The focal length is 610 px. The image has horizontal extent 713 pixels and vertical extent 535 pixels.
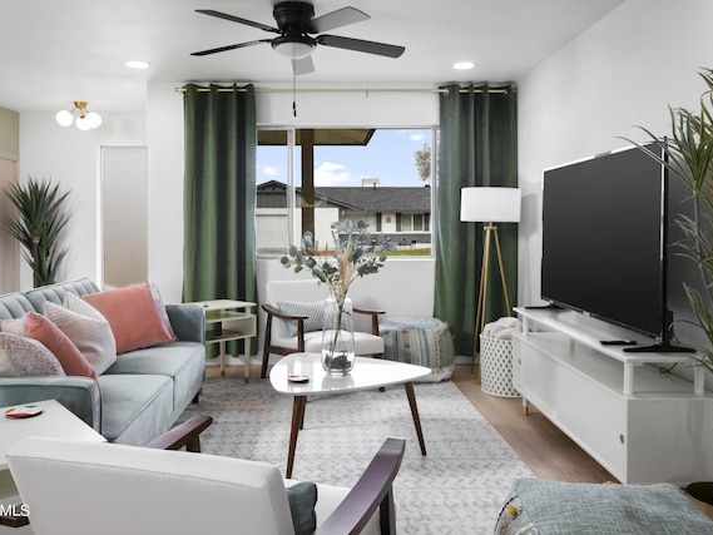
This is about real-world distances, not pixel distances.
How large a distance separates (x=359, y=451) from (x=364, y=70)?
3.12 metres

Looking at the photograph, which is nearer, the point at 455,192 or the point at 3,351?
the point at 3,351

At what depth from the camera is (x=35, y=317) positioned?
8.79 feet

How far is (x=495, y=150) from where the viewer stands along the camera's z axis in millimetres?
5468

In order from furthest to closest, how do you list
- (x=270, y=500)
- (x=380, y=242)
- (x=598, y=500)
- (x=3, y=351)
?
(x=380, y=242) > (x=3, y=351) > (x=598, y=500) > (x=270, y=500)

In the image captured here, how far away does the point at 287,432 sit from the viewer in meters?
3.69

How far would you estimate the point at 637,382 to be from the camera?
9.42 feet

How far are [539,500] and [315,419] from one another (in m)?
2.38

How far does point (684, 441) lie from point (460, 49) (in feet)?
9.90

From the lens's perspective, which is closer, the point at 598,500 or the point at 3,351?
the point at 598,500

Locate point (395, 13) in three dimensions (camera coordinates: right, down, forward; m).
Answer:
(0.23, -1.54, 3.68)

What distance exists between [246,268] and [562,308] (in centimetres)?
270

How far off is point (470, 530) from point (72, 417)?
62.6 inches

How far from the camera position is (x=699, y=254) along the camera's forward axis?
2.32 meters

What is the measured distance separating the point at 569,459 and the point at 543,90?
288 centimetres

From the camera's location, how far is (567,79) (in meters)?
4.36

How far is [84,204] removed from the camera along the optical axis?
21.5 ft

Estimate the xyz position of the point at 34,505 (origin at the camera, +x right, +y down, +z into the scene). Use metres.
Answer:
(-0.68, 0.50, 1.26)

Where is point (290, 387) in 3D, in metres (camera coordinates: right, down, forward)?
(-0.34, 0.61, 3.08)

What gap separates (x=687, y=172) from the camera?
279 cm

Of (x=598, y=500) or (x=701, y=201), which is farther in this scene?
(x=701, y=201)

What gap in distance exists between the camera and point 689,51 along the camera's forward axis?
294cm

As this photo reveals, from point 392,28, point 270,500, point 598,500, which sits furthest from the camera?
point 392,28
